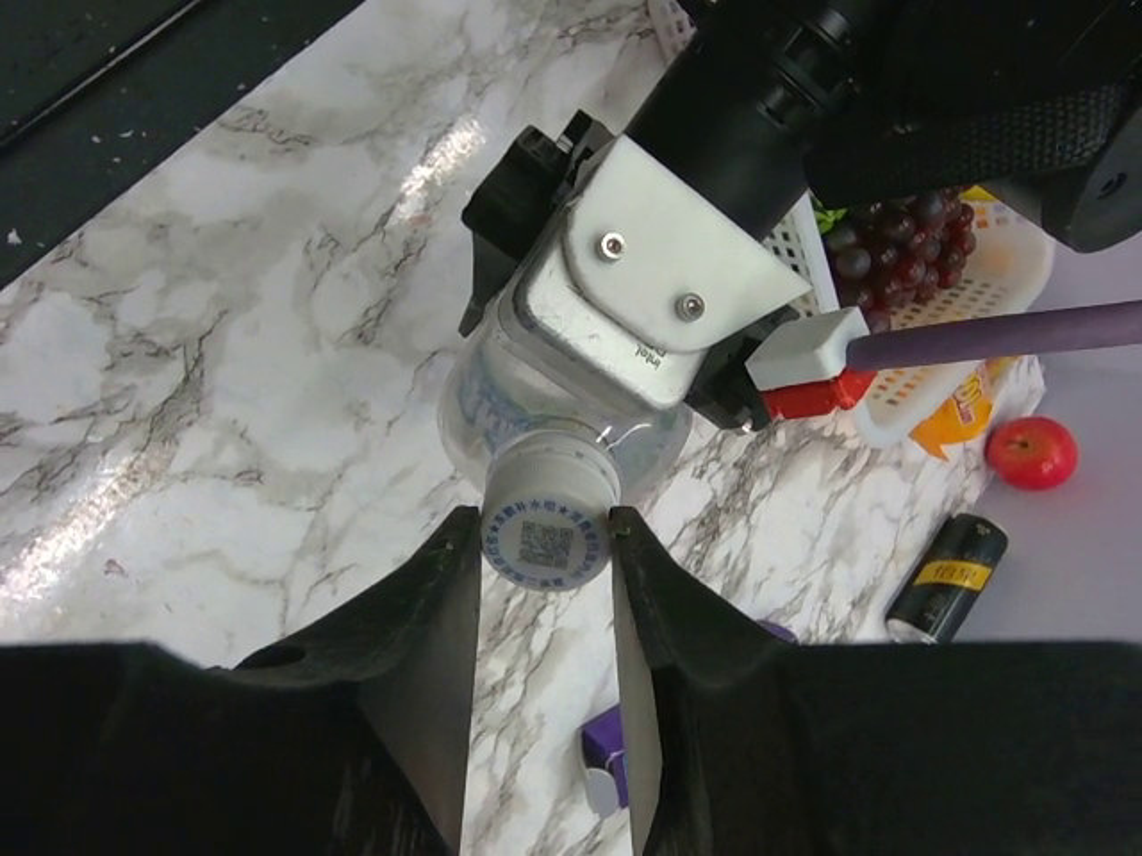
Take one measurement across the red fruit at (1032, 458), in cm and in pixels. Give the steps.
Real size ~ 7.4 cm
Opposite edges: (1032, 418), (1032, 489)
Size in pixels = 489 - 418 = 71 px
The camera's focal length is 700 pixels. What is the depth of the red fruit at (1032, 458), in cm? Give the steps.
Depth = focal length * real size / size in pixels = 700 * 7.4 / 71 = 73.0 cm
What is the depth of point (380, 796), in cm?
6.4
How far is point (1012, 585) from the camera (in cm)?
68.7
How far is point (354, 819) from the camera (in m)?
0.06
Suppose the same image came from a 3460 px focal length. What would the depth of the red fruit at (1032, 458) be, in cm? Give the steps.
Depth = focal length * real size / size in pixels = 3460 * 7.4 / 71 = 360.6 cm
